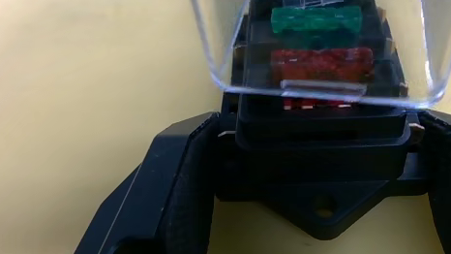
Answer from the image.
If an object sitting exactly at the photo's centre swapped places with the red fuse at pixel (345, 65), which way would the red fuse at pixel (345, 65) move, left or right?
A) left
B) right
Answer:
A
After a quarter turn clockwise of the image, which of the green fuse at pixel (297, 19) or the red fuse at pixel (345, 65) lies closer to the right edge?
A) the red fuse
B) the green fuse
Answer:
B
